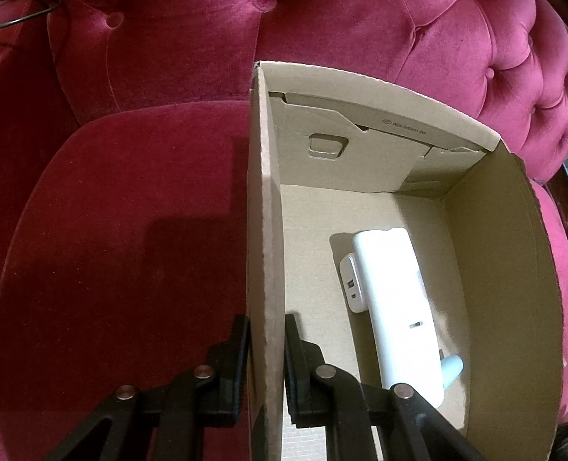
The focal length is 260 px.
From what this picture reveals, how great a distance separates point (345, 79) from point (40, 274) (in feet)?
0.959

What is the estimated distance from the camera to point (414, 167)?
20.4 cm

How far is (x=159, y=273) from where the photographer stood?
0.175 meters

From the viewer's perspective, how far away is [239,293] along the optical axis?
178 mm

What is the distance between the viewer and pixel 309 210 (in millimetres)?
217

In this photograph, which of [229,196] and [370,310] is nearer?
[370,310]

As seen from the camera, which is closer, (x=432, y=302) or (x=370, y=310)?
(x=370, y=310)

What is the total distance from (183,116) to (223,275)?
20.9cm

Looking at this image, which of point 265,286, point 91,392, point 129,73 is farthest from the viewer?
point 129,73

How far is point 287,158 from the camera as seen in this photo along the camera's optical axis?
0.196m

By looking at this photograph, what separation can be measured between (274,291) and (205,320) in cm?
11.4

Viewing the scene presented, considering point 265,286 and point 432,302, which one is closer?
point 265,286

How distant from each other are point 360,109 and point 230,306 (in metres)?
0.164

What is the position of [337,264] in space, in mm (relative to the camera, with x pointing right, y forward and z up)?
(42, 198, -27)

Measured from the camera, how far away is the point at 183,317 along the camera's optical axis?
162 mm

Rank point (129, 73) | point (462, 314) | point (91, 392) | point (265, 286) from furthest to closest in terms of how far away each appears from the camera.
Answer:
point (129, 73) > point (462, 314) > point (91, 392) > point (265, 286)

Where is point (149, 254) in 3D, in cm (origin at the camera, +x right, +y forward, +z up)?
(-10.6, 18.1, -1.8)

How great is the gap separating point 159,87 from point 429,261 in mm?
368

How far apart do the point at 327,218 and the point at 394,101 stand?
112 millimetres

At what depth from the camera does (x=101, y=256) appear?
173 millimetres

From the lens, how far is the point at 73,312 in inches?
5.72

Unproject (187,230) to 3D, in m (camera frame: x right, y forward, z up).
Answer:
(-0.078, 0.196, 0.001)

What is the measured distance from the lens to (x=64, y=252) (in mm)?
167
